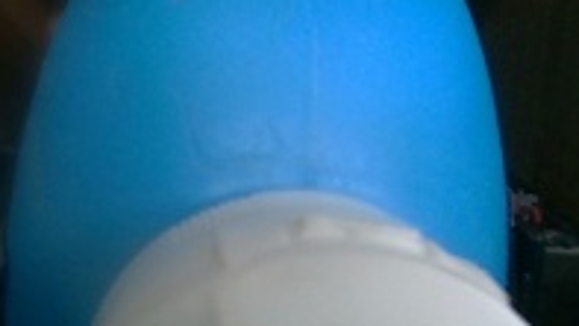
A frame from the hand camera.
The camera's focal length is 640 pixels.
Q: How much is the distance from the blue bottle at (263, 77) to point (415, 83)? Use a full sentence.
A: From the blue bottle at (263, 77) to point (415, 83) it is 1.9 cm.
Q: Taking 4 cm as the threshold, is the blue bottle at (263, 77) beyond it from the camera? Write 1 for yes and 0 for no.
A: 1
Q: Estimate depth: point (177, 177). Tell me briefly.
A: Along the camera's viewing axis, point (177, 177) is 7.1 cm out.
